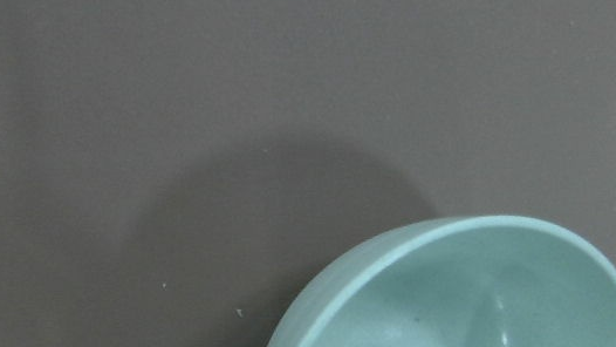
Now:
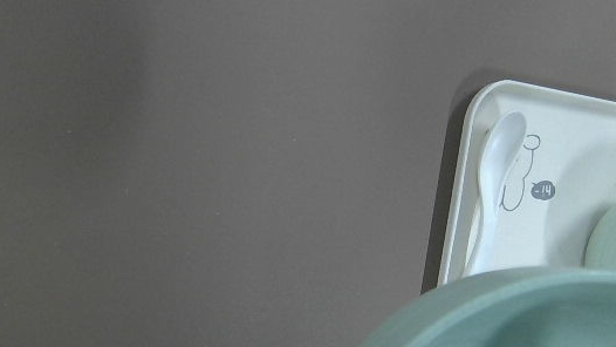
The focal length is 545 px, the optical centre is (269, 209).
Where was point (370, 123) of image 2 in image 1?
out of view
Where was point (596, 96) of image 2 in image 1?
out of view
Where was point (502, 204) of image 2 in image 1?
out of view
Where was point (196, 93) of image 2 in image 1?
out of view
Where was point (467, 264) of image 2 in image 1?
out of view
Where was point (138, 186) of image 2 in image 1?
out of view
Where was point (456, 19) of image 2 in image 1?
out of view
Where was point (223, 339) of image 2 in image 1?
[348, 122]
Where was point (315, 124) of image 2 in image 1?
out of view
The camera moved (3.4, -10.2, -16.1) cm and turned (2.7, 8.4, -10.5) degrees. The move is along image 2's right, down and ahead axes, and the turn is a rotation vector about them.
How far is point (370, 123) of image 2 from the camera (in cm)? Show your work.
Match in image 1: out of view, so can't triangulate
Depth by eye: about 37.1 cm
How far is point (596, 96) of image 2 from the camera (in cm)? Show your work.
Match in image 1: out of view, so can't triangulate
Depth by eye: about 45.9 cm
